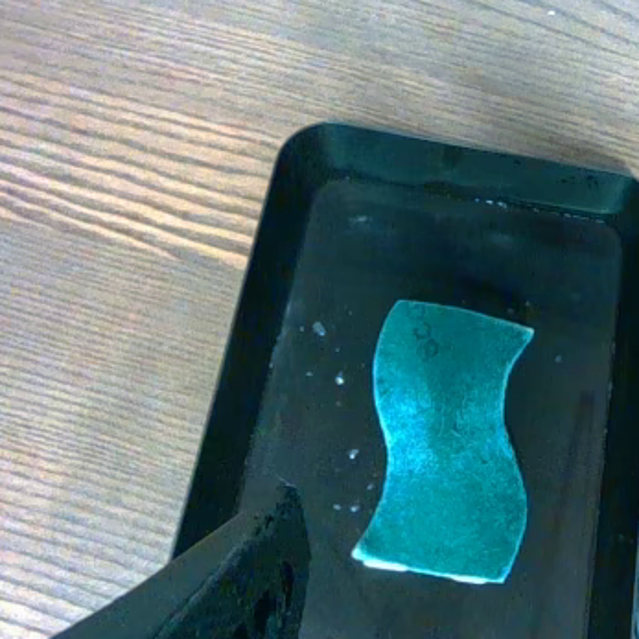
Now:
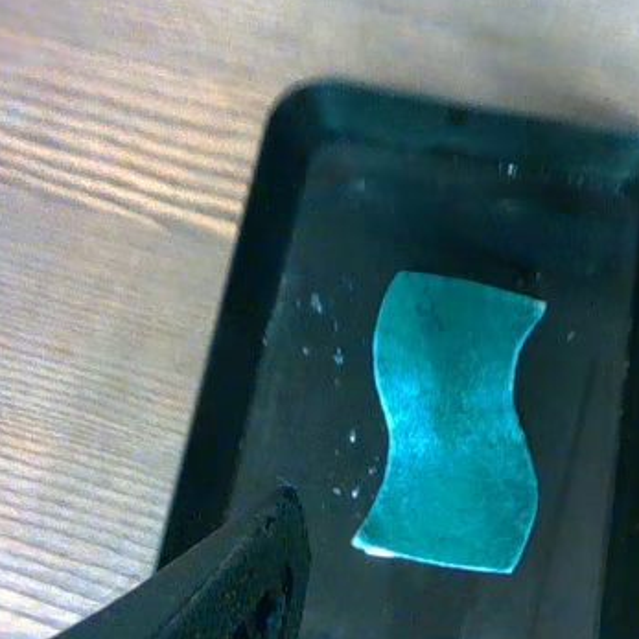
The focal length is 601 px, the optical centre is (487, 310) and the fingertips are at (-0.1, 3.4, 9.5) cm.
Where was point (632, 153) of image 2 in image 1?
[613, 191]
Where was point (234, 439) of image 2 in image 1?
[241, 458]
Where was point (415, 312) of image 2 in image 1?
[412, 337]
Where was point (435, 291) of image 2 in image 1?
[431, 318]
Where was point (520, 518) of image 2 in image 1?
[510, 530]
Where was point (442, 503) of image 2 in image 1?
[437, 516]
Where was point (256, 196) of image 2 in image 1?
[265, 230]
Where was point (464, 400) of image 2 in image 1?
[458, 419]
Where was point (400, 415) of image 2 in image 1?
[398, 433]
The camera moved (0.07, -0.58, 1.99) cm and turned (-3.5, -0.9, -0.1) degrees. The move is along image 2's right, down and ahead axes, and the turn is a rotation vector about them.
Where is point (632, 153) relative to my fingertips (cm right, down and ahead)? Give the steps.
Match in image 1: (613, 191)
Lens distortion: small
Without the rotation = (613, 191) rotated by (3.5, 0.9, 0.1) degrees = (625, 152)
Parallax in x = 625 - 632 = -7 px, too small to triangulate
Depth: about 27.5 cm
Right of the camera = (x - centre x) * depth / focal length = (632 - 487) * 27.5 / 601 = 6.6 cm
Down from the camera = (y - centre y) * depth / focal length = (153 - 310) * 27.5 / 601 = -7.2 cm
From the fingertips = (right, down, depth) - fingertips = (6.6, -7.2, 27.5) - (-0.1, 3.4, 9.5) = (6.7, -10.6, 18.0) cm
Is that point where the fingertips would close? no
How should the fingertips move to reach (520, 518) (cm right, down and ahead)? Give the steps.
Match in image 1: (510, 530)
Lens distortion: small
Without the rotation = (510, 530) rotated by (3.5, 0.9, 0.1) degrees = (519, 489)
Parallax in y = 489 - 518 = -29 px
Pixels from centre = 489 - 310 = 179 px
Depth = (focal length * move down - pixels from centre * move ahead) / parallax = (601 * (-0.58) - 179 * 1.99) / (-29) = (-348.58 - 356.21) / (-29) = -704.79 / (-29) = 24.3 cm
Right of the camera = (x - centre x) * depth / focal length = (520 - 487) * 24.3 / 601 = 1.3 cm
Down from the camera = (y - centre y) * depth / focal length = (518 - 310) * 24.3 / 601 = 8.4 cm
From the fingertips = (right, down, depth) - fingertips = (1.3, 8.4, 24.3) - (-0.1, 3.4, 9.5) = (1.4, 5.0, 14.8) cm
Is that point where the fingertips would close? no
